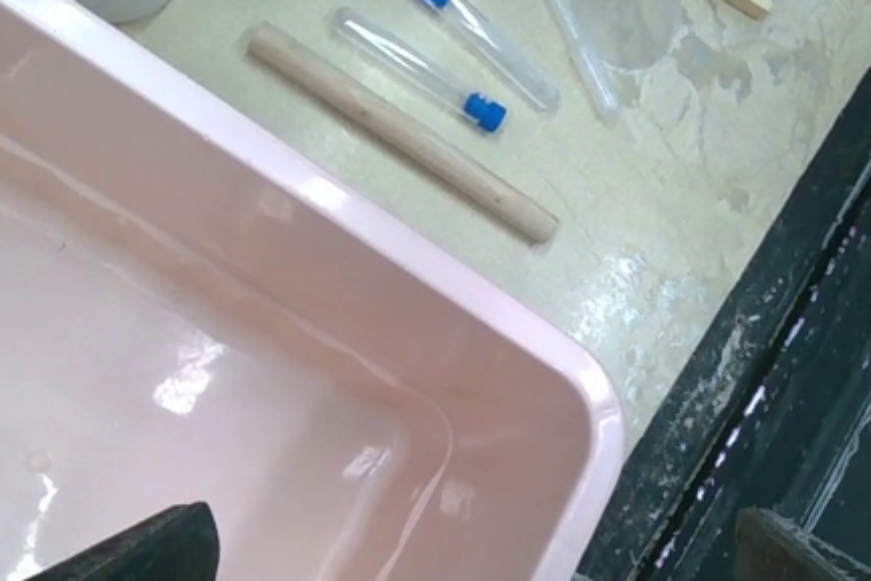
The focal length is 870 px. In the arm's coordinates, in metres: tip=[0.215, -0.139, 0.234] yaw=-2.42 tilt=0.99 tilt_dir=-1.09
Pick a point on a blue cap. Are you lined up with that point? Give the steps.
Blue cap: at (482, 109)
Where the gripper would land, going straight down: (307, 495)
Error right in the image ≈ 0.070 m
Error up in the image ≈ 0.172 m
Image right, in the arm's axes = (cos(yaw), sin(yaw)) = (cos(-2.42), sin(-2.42)) = (-0.751, -0.661)
Image up, in the arm's axes = (-sin(yaw), cos(yaw)) = (0.661, -0.751)
Move = error right · image right + error up · image up = 0.070 · (-0.751, -0.661) + 0.172 · (0.661, -0.751) = (0.061, -0.175) m
New position = tip + move = (0.215, -0.139) + (0.061, -0.175) = (0.276, -0.314) m
Length of the move = √(0.061² + (-0.175)²) = 0.185 m
Lined up (within 0.02 m)? 0.185 ≥ 0.02, so no
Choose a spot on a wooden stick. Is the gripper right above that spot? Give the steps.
Wooden stick: at (281, 53)
Where the gripper would land, going straight down: (307, 495)
Error right in the image ≈ -0.019 m
Error up in the image ≈ 0.179 m
Image right, in the arm's axes = (cos(yaw), sin(yaw)) = (cos(-2.42), sin(-2.42)) = (-0.751, -0.661)
Image up, in the arm's axes = (-sin(yaw), cos(yaw)) = (0.661, -0.751)
Move = error right · image right + error up · image up = -0.019 · (-0.751, -0.661) + 0.179 · (0.661, -0.751) = (0.133, -0.122) m
New position = tip + move = (0.215, -0.139) + (0.133, -0.122) = (0.348, -0.261) m
Length of the move = √(0.133² + (-0.122)²) = 0.180 m
Lined up (within 0.02 m)? 0.180 ≥ 0.02, so no
